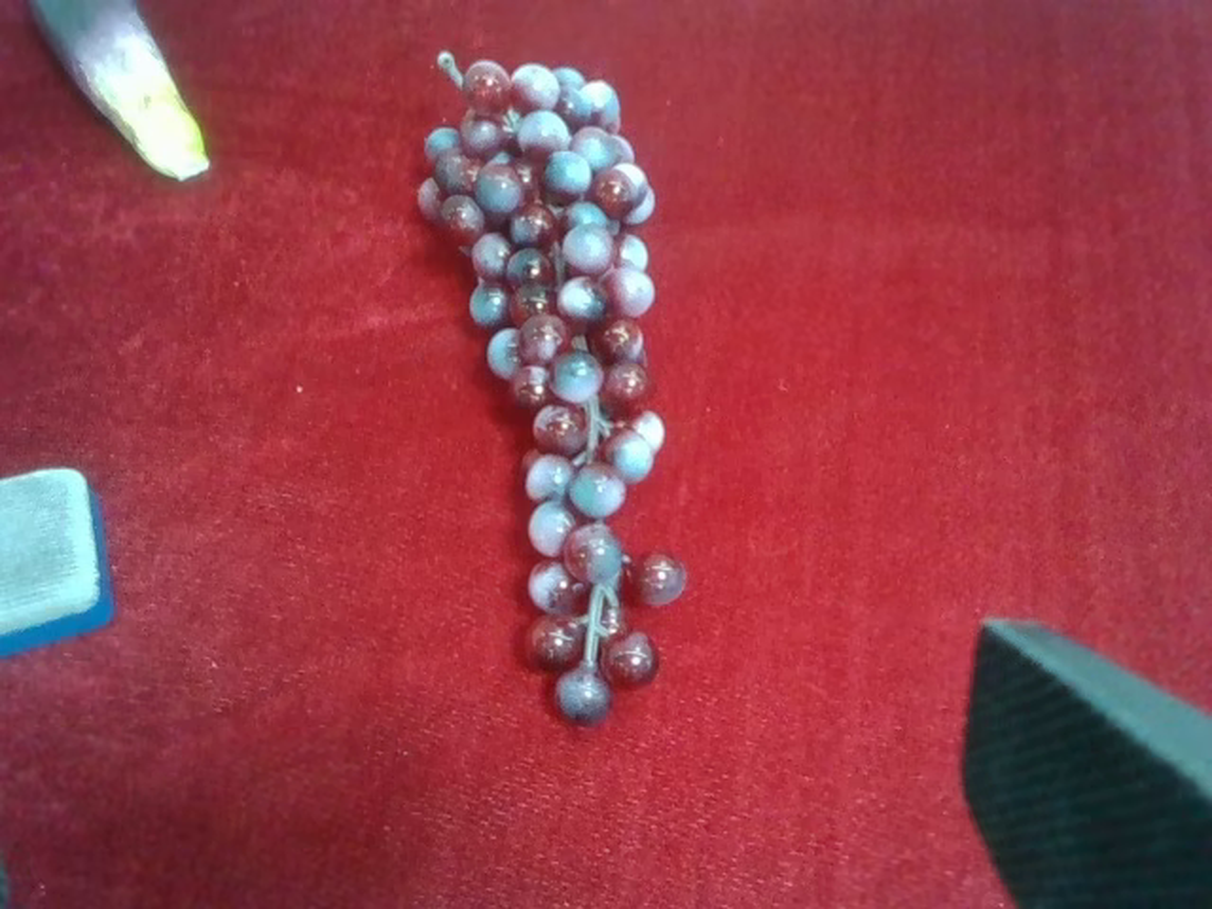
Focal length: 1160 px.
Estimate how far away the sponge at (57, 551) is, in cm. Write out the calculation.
Real size ≈ 5.5 cm
Edge pixels: (57, 468), (57, 641)
Size in pixels = 641 - 468 = 173 px
Distance = focal length × real size / size in pixels = 1160 × 5.5 / 173 = 36.9 cm
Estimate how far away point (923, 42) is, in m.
0.498
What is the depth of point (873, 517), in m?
0.386
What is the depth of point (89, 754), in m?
0.351
